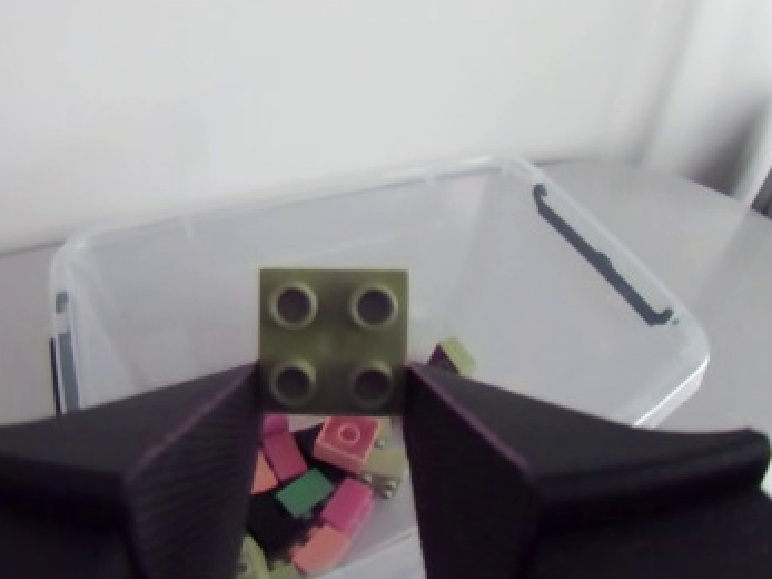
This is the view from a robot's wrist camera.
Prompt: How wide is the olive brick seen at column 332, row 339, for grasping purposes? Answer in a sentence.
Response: The span of the olive brick seen at column 332, row 339 from edge to edge is 30 mm.

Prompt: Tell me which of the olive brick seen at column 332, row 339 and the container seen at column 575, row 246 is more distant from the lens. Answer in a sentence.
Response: Between the container seen at column 575, row 246 and the olive brick seen at column 332, row 339, the one that lies farther from the camera is the container.

